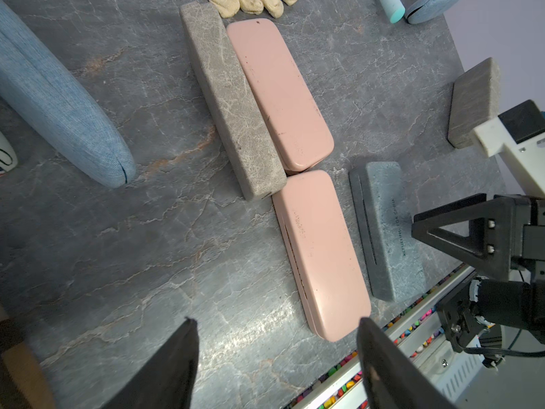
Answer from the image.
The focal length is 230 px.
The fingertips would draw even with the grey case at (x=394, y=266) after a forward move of 148mm.
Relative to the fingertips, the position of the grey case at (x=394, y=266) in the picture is higher.
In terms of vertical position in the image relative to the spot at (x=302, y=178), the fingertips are further down.
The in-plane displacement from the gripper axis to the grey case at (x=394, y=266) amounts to 145mm right and 99mm down.
